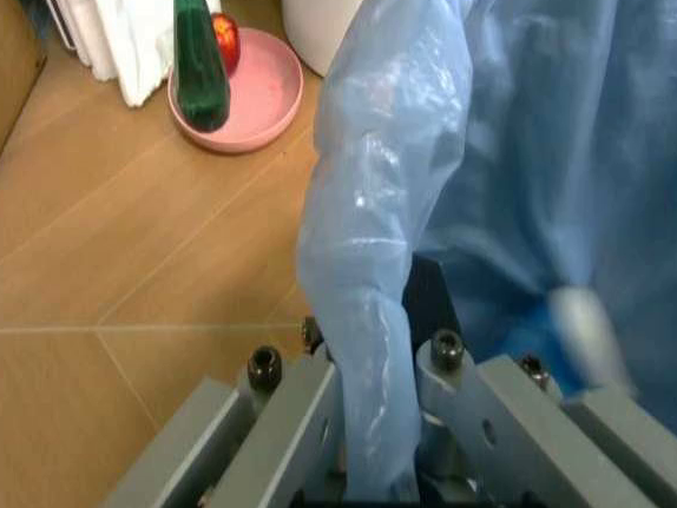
- Estimate the true distance between pixel [150, 423] and pixel [306, 84]. Answer in centimetres.
- About 45.2 centimetres.
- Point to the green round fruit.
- I can't spot any green round fruit.
- Give me the depth of the shallow pink dish. Answer in centimetres.
- About 61.9 centimetres from the camera.
